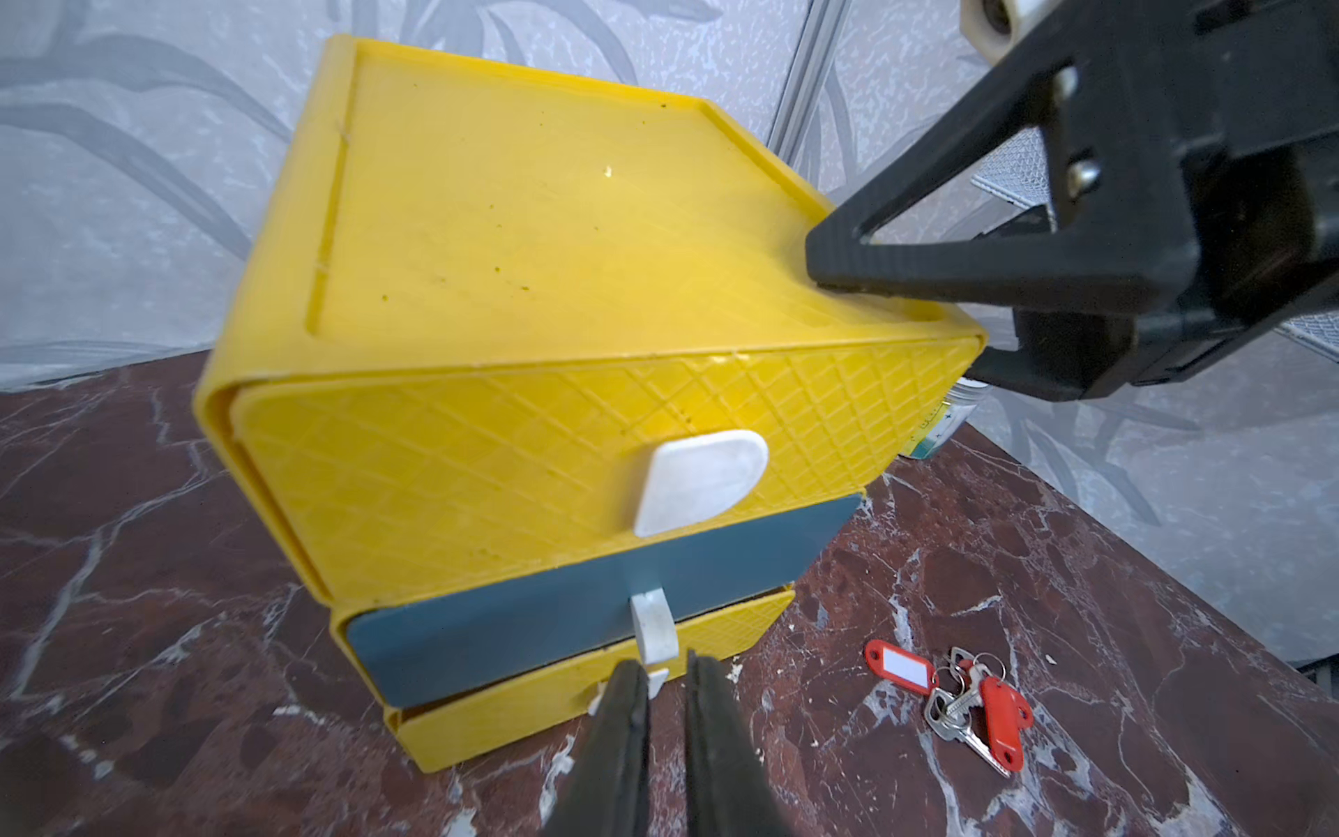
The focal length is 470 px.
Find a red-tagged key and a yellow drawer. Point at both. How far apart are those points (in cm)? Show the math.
Red-tagged key: pixel (895, 664), depth ≈ 30.7 cm
Yellow drawer: pixel (518, 707), depth ≈ 19.3 cm
Gap in the image plane ≈ 21.4 cm
Depth gap = 30.7 − 19.3 = 11.4 cm
Straight-line distance = √(gap in the image plane² + depth gap²) = √(21.4² + 11.4²) = 24.2 cm
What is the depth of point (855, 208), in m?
0.133
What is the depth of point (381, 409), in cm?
7.7
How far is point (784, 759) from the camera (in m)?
0.258
